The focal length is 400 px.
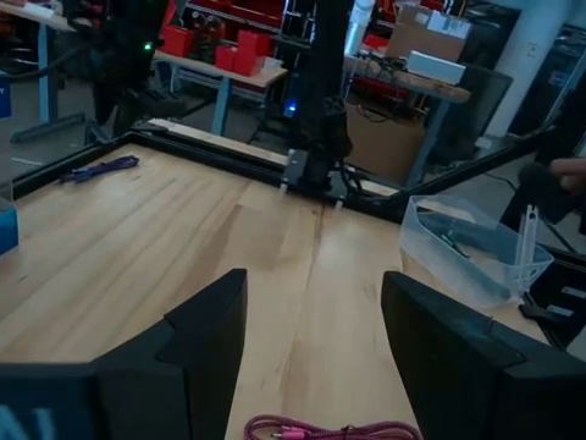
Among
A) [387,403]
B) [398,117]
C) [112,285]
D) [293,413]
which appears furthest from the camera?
[398,117]

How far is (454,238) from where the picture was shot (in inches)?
28.74

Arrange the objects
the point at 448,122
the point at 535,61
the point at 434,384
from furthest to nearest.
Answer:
the point at 535,61, the point at 448,122, the point at 434,384

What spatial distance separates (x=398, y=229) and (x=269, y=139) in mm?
2856

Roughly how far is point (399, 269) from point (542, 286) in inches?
14.11

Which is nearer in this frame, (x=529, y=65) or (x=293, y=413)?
(x=293, y=413)

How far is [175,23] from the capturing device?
2131mm

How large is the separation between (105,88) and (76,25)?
75 millimetres

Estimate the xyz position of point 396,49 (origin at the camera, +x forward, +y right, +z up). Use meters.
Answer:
(2.502, 0.647, 1.072)

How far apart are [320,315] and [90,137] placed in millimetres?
524

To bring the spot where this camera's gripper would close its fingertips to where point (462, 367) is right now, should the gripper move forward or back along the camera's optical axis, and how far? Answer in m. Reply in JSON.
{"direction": "back", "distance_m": 0.040}

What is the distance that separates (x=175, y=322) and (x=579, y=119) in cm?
74.7

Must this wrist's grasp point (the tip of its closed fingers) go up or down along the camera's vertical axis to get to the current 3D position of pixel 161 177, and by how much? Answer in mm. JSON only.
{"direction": "up", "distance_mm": 90}

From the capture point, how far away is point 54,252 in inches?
16.50

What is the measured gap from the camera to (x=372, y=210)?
29.61 inches

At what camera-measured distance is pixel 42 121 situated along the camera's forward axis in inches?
110.38

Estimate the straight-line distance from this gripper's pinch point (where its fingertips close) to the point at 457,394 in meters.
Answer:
0.046

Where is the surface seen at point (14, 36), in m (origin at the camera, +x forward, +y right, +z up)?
(3.498, -2.527, 1.663)

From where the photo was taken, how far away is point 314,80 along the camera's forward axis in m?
0.660

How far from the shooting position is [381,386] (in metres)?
0.384

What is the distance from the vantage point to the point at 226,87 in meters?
2.379

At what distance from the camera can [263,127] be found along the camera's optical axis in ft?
11.496

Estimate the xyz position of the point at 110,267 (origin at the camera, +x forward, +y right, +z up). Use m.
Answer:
(0.423, -0.198, -0.051)

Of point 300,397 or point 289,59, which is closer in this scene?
point 300,397

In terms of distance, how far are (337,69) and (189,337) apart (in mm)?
647

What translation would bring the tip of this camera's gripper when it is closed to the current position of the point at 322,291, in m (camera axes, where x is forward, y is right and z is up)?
(0.385, 0.029, -0.069)
